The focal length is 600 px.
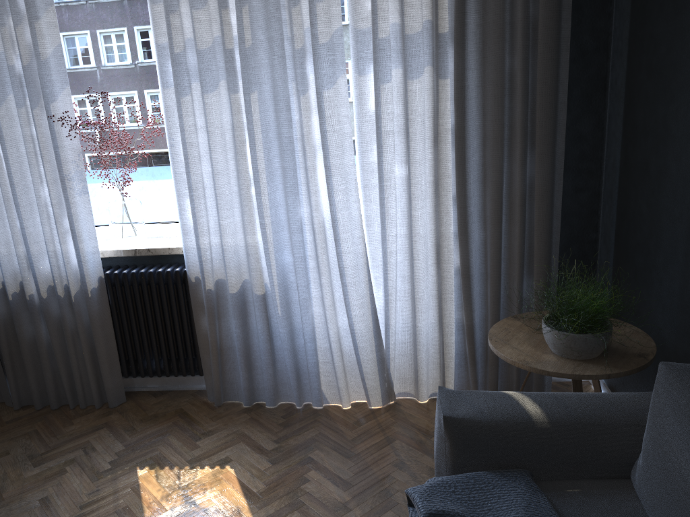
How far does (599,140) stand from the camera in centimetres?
284

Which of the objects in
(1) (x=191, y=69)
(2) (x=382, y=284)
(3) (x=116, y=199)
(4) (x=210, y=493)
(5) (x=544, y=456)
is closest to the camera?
(5) (x=544, y=456)

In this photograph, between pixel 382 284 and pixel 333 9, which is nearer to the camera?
pixel 333 9

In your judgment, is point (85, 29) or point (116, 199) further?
point (116, 199)

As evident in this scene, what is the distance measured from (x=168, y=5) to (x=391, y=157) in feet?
3.83

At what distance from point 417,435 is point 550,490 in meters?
1.09

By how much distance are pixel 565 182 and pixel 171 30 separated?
1958 millimetres

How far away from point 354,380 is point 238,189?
44.4 inches

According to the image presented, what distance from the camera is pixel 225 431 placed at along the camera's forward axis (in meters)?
2.92

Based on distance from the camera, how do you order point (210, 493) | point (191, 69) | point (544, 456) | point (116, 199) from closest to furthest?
point (544, 456), point (210, 493), point (191, 69), point (116, 199)

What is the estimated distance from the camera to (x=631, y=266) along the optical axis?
2588 mm

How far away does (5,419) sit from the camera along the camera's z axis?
3.16m

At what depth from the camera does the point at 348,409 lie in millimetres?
3044

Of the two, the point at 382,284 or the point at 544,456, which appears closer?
the point at 544,456

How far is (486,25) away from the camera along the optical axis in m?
2.56

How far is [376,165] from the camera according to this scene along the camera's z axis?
2.77m

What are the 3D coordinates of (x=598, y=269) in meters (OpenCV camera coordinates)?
(1.28, 0.01, 3.01)

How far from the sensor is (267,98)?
8.91 ft

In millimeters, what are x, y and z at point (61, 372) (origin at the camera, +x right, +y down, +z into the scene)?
(-1498, 553, 3158)

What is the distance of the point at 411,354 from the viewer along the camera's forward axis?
304 cm

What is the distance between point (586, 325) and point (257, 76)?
5.66ft

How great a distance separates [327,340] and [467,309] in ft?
2.31

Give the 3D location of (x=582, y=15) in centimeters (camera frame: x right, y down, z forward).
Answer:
(107, -113, 269)
